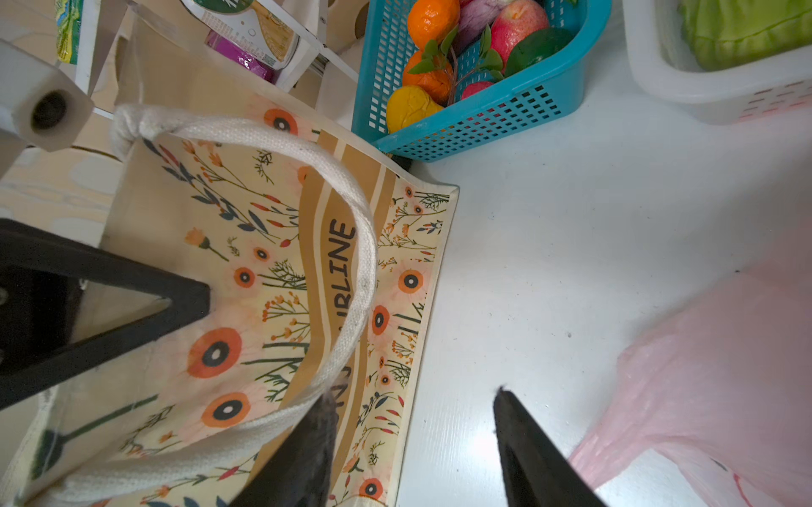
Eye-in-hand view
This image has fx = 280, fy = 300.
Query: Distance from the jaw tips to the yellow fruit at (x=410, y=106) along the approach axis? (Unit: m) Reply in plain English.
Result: Moving straight along its axis, the tool tip reaches the level of the yellow fruit at (x=410, y=106) after 0.291 meters.
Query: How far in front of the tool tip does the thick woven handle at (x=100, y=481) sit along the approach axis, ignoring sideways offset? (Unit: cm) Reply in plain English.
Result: To be level with the thick woven handle at (x=100, y=481), the gripper must still advance 0.7 centimeters.
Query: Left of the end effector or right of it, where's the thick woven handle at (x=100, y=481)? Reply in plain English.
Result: The side of the gripper that the thick woven handle at (x=100, y=481) is on is the left.
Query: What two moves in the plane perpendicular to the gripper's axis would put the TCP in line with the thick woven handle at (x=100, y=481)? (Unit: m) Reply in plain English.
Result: The alignment correction needed for the thick woven handle at (x=100, y=481) in the tool frame is 0.136 meters left and 0.052 meters down.
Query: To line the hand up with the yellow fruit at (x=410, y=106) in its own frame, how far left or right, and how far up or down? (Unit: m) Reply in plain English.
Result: Aligning the claw with the yellow fruit at (x=410, y=106) in the gripper's frame takes 0.002 meters left and 0.075 meters up.
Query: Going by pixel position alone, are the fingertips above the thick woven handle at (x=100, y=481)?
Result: Yes.
